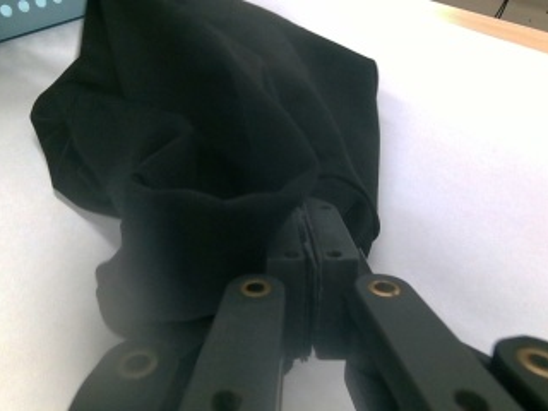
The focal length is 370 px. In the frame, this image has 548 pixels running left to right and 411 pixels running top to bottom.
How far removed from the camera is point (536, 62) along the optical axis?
30.4 cm

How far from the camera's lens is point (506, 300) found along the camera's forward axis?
0.16 m

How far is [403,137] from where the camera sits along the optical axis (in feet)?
0.77

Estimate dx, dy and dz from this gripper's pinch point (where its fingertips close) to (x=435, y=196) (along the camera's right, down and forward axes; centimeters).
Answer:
(8.1, -1.4, 9.0)

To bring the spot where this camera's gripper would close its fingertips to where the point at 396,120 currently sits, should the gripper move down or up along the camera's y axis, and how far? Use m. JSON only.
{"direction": "up", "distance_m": 0.065}

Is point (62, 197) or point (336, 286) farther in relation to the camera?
point (62, 197)

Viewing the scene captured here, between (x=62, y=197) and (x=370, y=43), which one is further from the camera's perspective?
(x=370, y=43)

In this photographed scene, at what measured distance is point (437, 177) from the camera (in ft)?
0.70

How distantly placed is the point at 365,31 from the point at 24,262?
12.66 inches

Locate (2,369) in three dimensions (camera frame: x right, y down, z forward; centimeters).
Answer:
(-10.4, 6.3, 13.8)

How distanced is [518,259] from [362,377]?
0.14 m

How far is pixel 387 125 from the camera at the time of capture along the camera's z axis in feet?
0.80

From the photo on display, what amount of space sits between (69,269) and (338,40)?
27.9cm

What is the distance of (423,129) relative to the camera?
0.24m

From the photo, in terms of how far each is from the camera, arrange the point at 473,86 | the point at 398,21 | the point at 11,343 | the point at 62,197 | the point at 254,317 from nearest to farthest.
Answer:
the point at 254,317, the point at 11,343, the point at 62,197, the point at 473,86, the point at 398,21

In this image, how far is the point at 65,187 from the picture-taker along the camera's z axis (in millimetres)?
198

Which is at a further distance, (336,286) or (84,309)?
(84,309)

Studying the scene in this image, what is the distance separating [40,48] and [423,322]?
1.225 ft

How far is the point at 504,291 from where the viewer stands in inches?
6.46

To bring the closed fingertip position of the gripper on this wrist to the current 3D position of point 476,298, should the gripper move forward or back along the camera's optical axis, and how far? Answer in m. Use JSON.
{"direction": "forward", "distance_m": 0.049}

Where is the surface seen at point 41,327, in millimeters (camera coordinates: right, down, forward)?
(-96, 51, 149)

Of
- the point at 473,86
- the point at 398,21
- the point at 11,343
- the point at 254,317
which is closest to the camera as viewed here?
the point at 254,317

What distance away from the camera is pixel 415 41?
326mm

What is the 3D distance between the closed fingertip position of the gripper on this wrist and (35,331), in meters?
0.12

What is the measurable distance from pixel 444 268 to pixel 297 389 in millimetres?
87

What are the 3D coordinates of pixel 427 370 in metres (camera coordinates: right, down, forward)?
(0.021, 0.023, 0.052)
